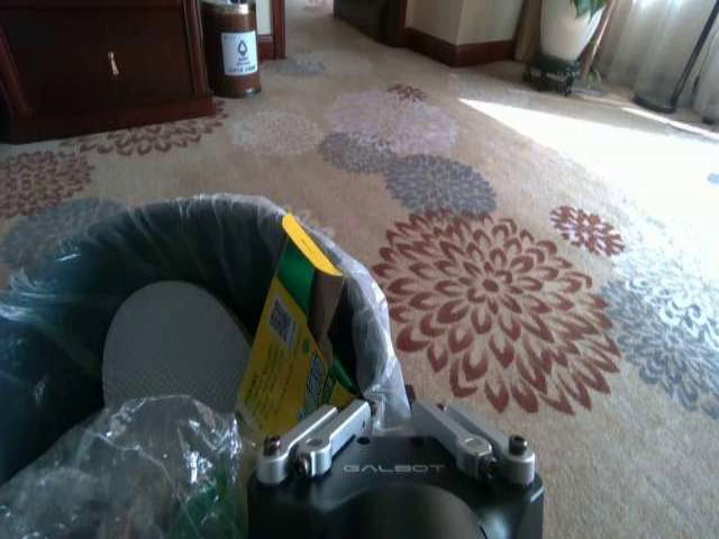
distance camera to the yellow-green carton at (x=294, y=338) - 19.4 centimeters.
the spot at (x=130, y=354) z distance from camera - 23.0 centimeters.
depth of the spot at (x=364, y=27) - 259.5 centimeters.
distance from camera to the spot at (x=506, y=417) - 64.2 centimeters.
range to the spot at (x=610, y=283) - 93.1 centimeters.
